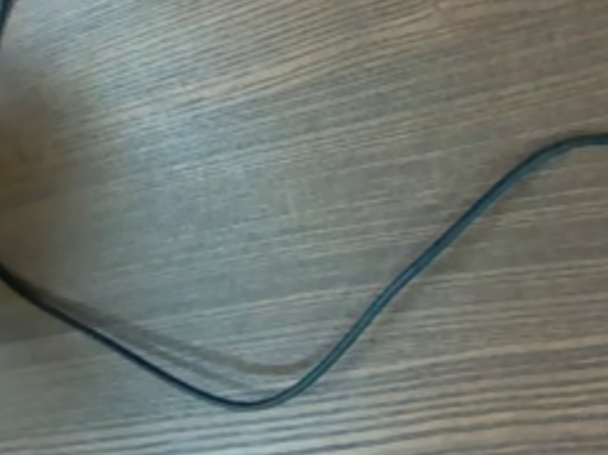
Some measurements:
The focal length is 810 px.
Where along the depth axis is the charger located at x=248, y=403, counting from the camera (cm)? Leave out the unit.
35.5

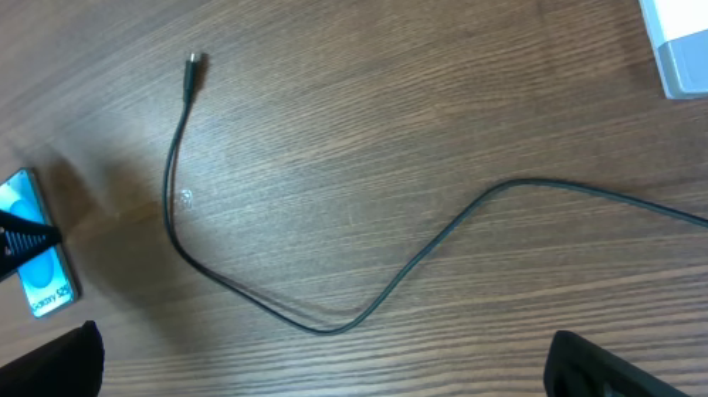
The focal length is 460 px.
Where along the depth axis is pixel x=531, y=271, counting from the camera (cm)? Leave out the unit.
29.8

